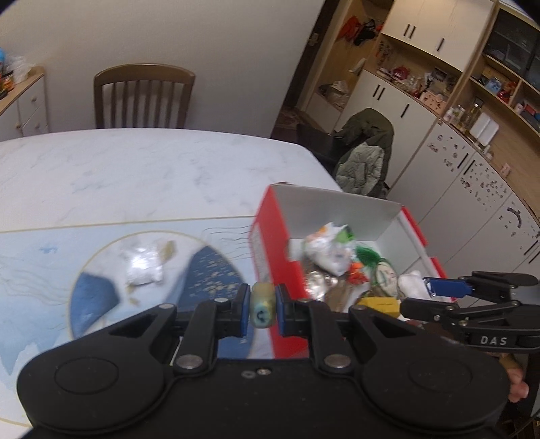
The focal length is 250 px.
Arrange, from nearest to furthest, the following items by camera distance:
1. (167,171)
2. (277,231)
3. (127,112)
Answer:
(277,231) → (167,171) → (127,112)

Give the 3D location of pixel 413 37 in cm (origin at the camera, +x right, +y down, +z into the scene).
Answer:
(129.7, -168.9, 142.3)

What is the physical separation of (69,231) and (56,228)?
0.028 meters

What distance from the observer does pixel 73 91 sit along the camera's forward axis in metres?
0.779

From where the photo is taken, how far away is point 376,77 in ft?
6.340

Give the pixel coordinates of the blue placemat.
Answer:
(33,257)

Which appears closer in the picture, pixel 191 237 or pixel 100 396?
pixel 100 396

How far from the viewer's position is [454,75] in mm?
1406

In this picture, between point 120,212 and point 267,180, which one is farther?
point 267,180

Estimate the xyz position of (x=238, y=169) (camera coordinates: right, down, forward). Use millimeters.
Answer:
(-58, -129, 520)

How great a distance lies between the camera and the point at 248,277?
0.356m

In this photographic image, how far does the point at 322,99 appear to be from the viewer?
2654mm

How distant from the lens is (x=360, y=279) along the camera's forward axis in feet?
1.246

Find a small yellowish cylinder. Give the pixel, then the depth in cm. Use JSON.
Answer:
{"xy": [261, 305], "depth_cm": 13.9}

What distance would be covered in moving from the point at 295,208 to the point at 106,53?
3.657ft

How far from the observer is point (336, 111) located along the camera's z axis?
2489 millimetres

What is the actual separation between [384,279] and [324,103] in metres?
2.804

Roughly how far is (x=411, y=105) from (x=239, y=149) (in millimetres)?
1905

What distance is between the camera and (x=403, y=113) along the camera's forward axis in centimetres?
176.3
